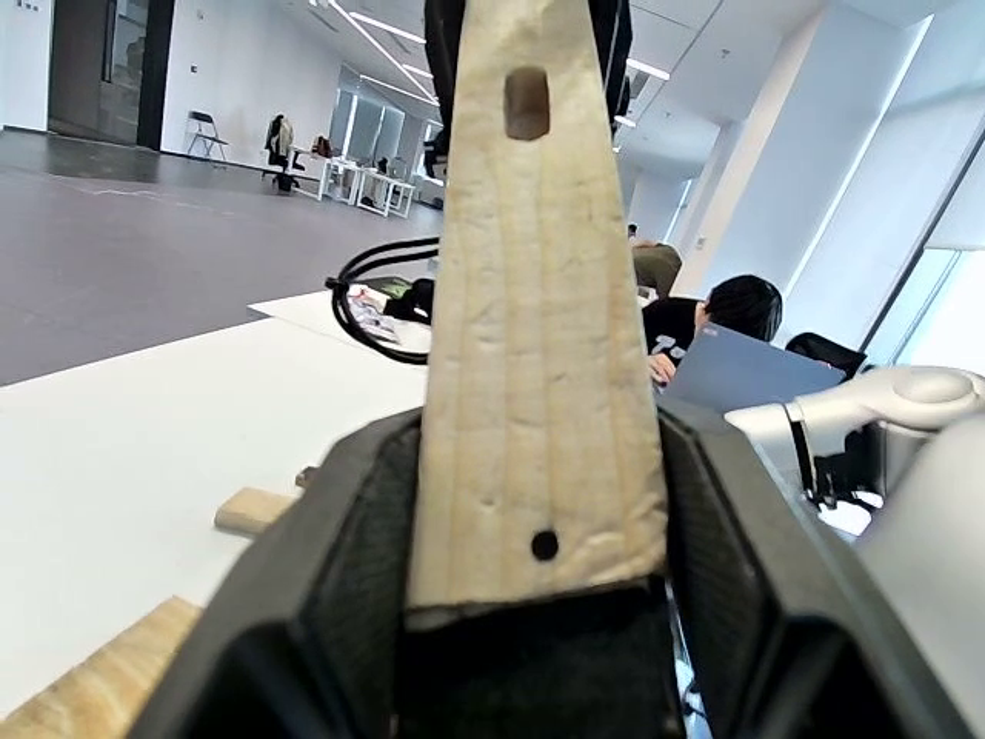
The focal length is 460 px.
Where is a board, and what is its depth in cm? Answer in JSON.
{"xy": [542, 496], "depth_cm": 7.3}
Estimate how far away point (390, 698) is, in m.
0.065
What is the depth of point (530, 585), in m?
0.068
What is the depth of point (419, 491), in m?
0.074
